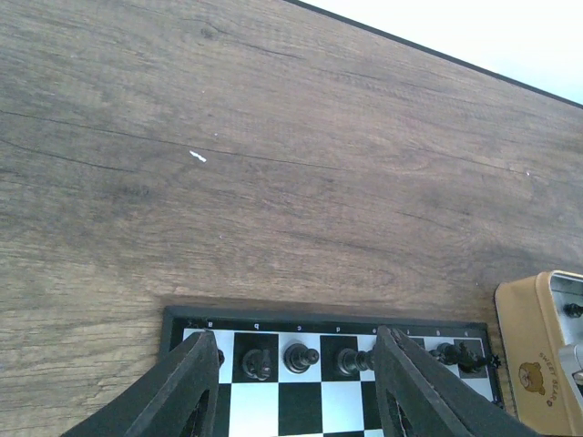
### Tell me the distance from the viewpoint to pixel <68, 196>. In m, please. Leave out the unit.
0.249

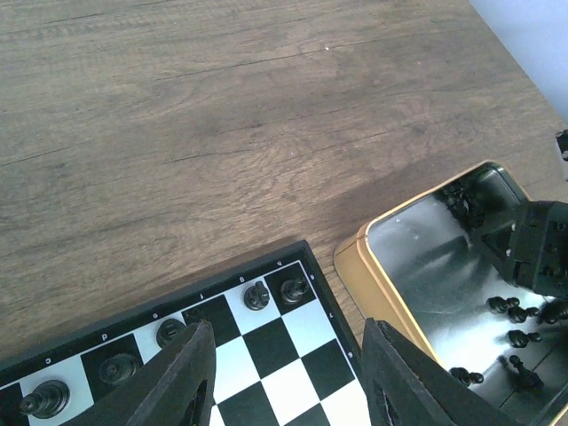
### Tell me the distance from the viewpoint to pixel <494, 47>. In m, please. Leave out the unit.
0.509

